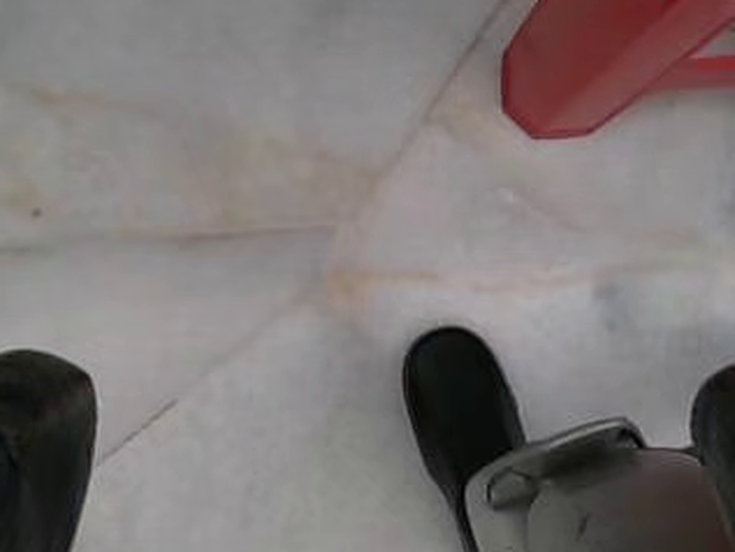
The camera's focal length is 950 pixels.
Camera-to-marble floor at pixel (163, 126) range?
Answer:
Roughly 64.7 cm
Report the depth value at the point at (230, 98).
Answer:
Roughly 64.8 cm
Judging from the image, how far is the point at (423, 1) from the marble floor at pixel (163, 126)?
Answer:
Roughly 19.5 cm
distance the point at (532, 52) and the point at (265, 272)
Answer:
Roughly 22.4 cm
Range to the point at (423, 1)?
Answer:
Roughly 65.0 cm
